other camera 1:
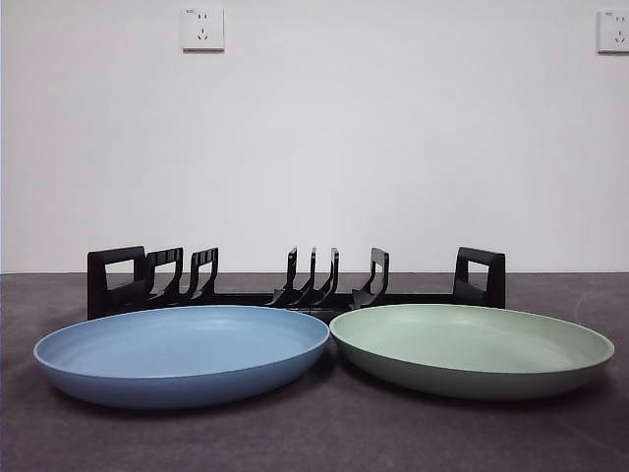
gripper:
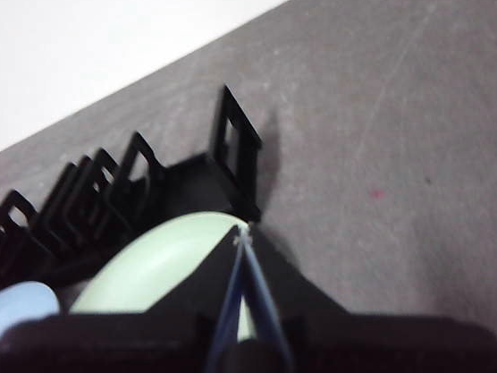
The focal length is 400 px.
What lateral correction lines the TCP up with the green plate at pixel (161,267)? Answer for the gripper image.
Looks like 6.5 cm left.
